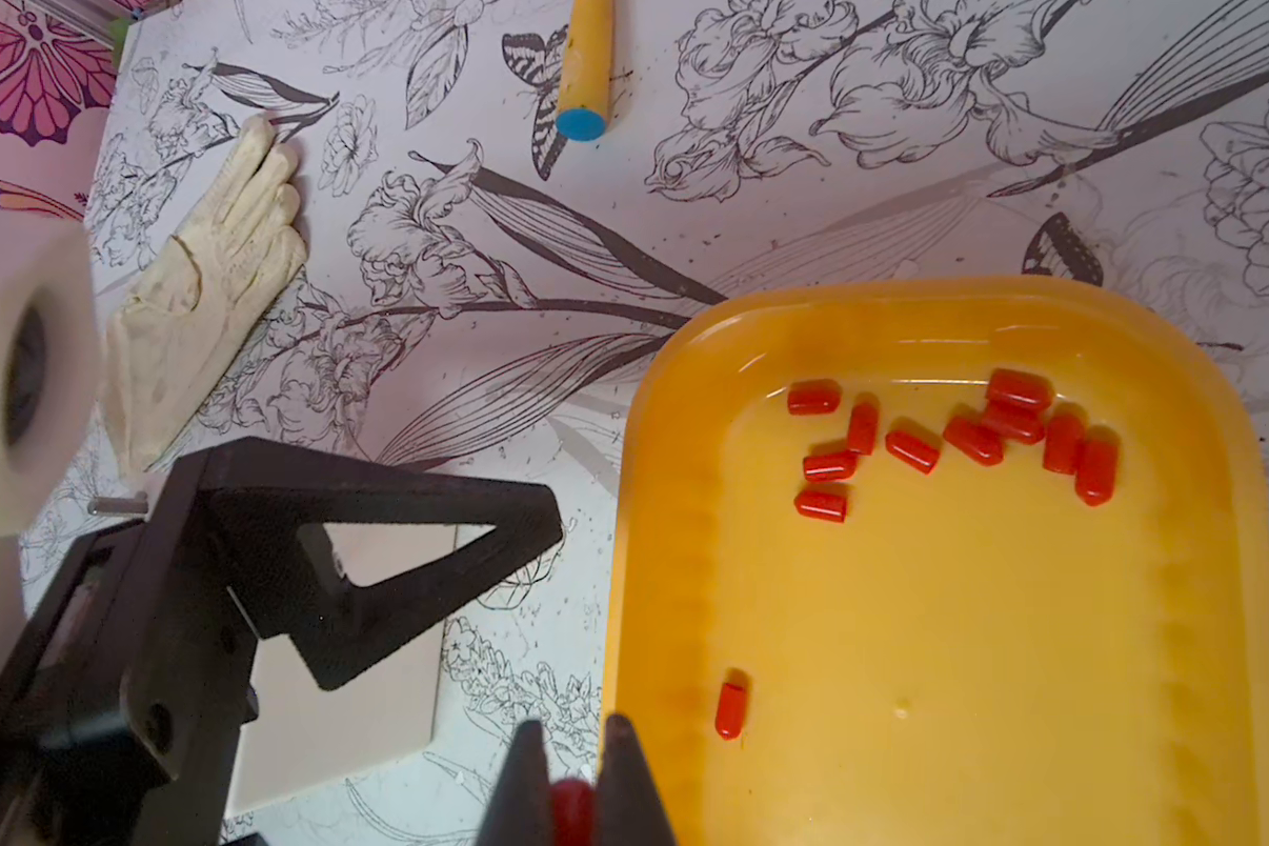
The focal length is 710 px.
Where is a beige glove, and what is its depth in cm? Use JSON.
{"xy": [234, 254], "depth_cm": 49.9}
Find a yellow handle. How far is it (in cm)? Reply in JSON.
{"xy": [591, 31], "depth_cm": 35.3}
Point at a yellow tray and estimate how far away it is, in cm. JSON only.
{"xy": [991, 810], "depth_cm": 22.7}
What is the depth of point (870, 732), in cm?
24.8
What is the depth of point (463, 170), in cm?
41.1
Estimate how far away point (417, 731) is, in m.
0.337
